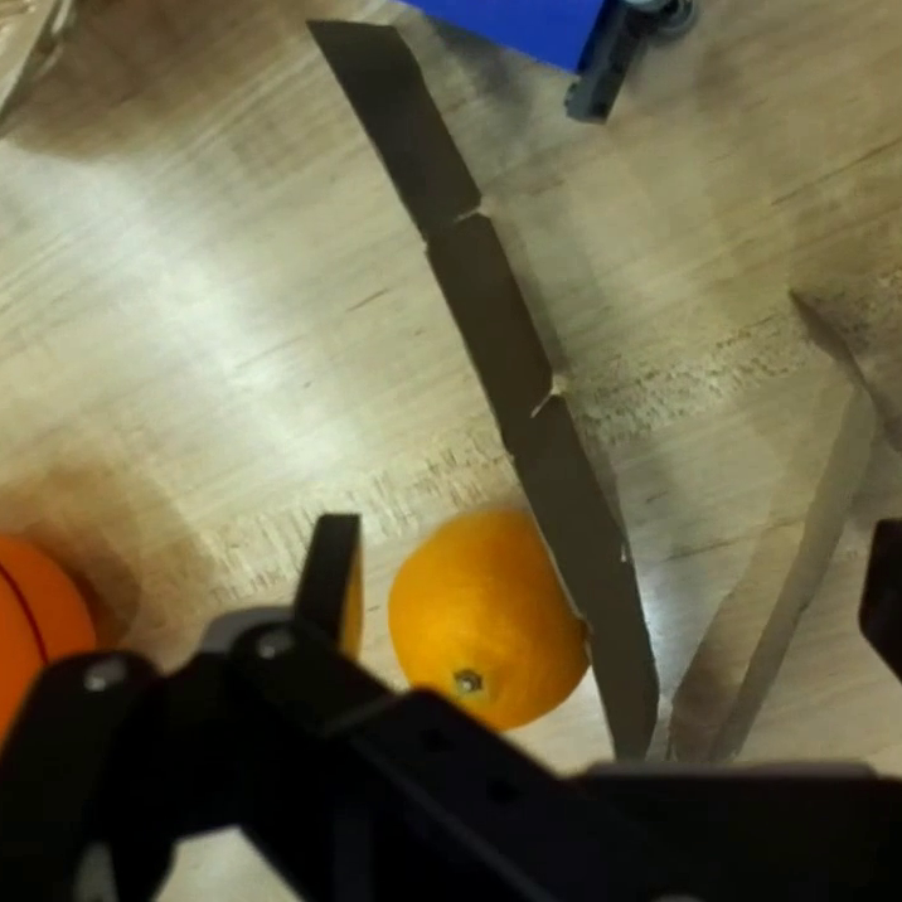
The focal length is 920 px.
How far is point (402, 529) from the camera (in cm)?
27.9
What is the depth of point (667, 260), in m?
0.23
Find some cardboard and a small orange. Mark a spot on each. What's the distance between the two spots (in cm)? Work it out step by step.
Cardboard: at (371, 59), depth: about 21.1 cm
Small orange: at (488, 629), depth: about 21.9 cm
Offset in the image plane: about 13.4 cm
Depth offset = 21.9 - 21.1 = 0.8 cm
Distance = sqrt(offset in the image plane^2 + depth offset^2) = sqrt(13.4^2 + 0.8^2) = 13.4 cm
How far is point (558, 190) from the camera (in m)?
0.24
